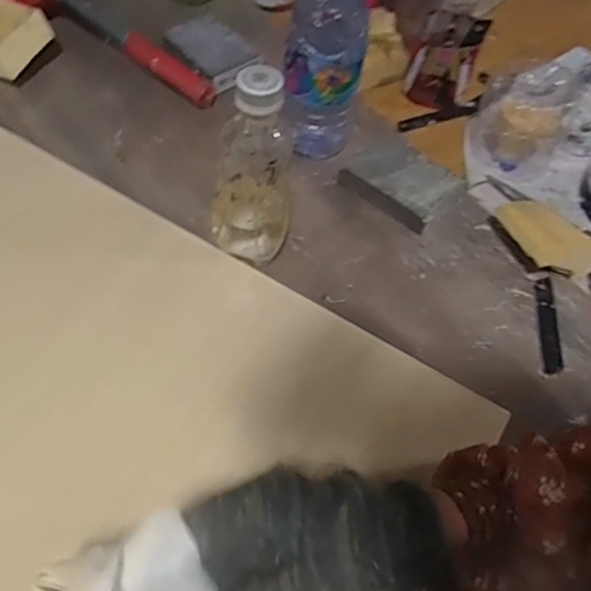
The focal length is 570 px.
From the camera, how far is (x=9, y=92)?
1.921 ft

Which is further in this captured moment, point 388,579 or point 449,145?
point 449,145

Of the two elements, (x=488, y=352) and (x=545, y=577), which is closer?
(x=545, y=577)

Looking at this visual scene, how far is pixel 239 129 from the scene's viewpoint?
0.392 m

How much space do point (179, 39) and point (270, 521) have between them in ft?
1.801

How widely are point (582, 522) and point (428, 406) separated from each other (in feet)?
0.495

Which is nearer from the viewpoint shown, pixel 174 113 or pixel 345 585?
pixel 345 585

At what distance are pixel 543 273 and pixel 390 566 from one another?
0.346 m

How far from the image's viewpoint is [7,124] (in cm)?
55.9

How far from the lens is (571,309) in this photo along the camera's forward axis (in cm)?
50.0

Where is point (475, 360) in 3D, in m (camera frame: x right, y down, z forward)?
(0.143, 0.054, 0.462)

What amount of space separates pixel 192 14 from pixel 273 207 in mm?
346

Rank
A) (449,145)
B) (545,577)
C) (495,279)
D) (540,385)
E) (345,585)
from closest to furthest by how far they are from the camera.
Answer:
(345,585) < (545,577) < (540,385) < (495,279) < (449,145)

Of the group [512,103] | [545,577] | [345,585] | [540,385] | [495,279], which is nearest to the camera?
[345,585]

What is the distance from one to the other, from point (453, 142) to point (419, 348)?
0.900ft

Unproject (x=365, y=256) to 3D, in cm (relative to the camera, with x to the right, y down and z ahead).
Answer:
(6.1, -3.4, 51.6)

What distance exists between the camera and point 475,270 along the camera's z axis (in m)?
0.517

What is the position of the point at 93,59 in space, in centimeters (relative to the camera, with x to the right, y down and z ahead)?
(-22.1, -25.5, 62.8)

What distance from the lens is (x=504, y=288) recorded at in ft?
1.659

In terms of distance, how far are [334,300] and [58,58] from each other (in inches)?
16.20

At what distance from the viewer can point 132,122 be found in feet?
1.894

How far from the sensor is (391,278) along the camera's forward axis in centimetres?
50.5

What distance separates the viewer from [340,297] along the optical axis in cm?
48.3
